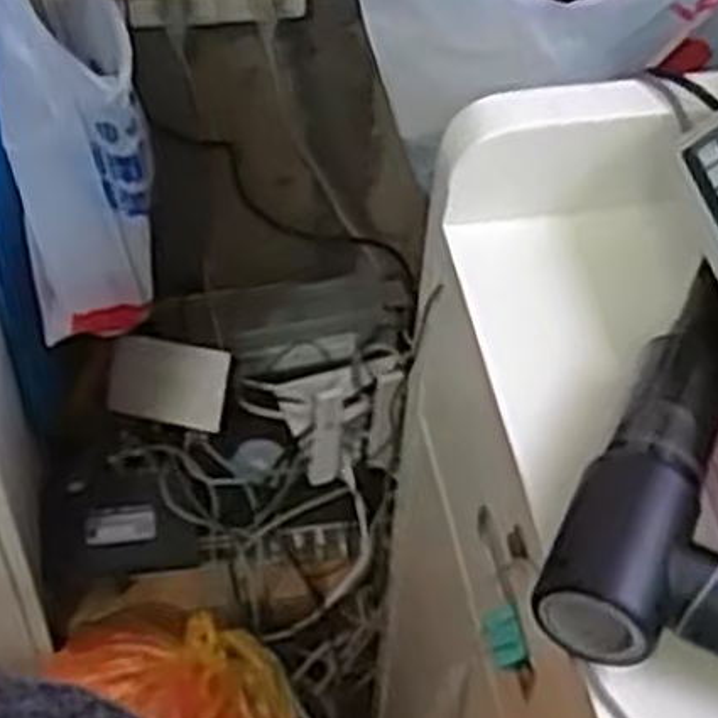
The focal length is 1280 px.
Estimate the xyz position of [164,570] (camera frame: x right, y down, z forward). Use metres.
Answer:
(-0.199, 0.215, 1.330)

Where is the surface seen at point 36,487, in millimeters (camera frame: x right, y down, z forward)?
(-329, 130, 1319)

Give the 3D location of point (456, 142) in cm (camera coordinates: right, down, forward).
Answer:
(5.7, -12.7, 74.5)

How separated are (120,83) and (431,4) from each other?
32.3cm

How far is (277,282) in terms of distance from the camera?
1469mm

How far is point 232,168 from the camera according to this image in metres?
1.32

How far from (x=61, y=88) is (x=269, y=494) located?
515 mm

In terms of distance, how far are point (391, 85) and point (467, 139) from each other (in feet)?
0.34

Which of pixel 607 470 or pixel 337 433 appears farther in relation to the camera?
pixel 337 433

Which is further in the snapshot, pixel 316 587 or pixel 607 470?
pixel 316 587

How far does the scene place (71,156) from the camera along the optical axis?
3.296 feet

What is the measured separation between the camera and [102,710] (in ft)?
1.16

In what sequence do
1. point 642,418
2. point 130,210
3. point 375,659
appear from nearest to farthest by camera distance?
point 642,418
point 130,210
point 375,659

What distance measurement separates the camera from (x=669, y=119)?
2.440 ft

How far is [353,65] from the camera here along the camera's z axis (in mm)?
1272

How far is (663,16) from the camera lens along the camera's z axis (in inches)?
29.02

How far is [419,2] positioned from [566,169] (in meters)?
0.13

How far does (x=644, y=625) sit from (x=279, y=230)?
88.3 cm

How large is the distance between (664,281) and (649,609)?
0.997ft

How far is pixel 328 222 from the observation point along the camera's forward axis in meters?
1.50

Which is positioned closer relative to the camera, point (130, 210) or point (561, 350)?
point (561, 350)

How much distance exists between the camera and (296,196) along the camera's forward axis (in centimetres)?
144.9

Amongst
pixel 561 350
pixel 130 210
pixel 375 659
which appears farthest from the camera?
pixel 375 659
